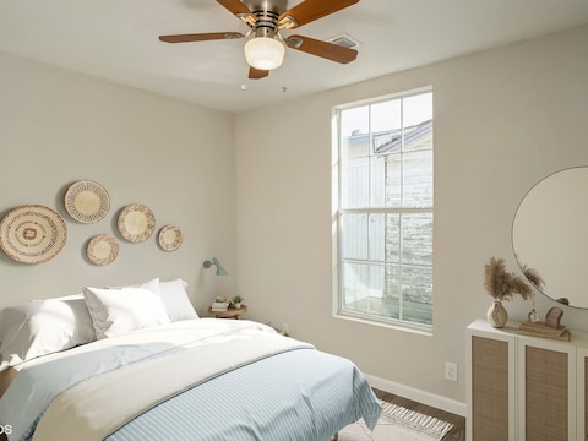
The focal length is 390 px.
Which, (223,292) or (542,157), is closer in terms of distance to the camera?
(542,157)

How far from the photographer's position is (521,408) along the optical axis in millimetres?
2216

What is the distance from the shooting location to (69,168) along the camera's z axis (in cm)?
309

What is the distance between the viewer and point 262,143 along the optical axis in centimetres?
406

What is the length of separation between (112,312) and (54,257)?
0.70 m

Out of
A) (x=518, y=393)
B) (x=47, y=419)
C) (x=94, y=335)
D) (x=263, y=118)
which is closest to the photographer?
(x=47, y=419)

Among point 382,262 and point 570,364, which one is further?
point 382,262

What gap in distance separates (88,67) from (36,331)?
196cm

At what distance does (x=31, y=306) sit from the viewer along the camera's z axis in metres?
2.65

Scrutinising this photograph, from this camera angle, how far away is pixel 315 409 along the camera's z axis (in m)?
2.01

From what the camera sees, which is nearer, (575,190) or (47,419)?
(47,419)

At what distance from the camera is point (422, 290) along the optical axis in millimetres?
3104

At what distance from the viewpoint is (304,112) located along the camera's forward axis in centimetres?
370

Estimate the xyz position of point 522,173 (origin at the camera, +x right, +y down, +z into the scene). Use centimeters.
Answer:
(152, -31, 254)

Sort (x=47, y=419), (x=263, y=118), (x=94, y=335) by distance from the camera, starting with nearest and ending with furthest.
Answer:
(x=47, y=419) → (x=94, y=335) → (x=263, y=118)

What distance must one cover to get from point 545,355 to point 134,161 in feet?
11.1

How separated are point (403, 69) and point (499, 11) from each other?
908 mm

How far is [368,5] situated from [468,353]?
215cm

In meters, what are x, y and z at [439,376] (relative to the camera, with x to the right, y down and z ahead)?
(1.10, 1.18, 2.91)

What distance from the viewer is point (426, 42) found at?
8.29ft

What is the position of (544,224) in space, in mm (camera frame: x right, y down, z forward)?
(1601, 28, 2437)

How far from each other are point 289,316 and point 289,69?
7.56 ft

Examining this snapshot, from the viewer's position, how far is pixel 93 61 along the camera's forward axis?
291 centimetres
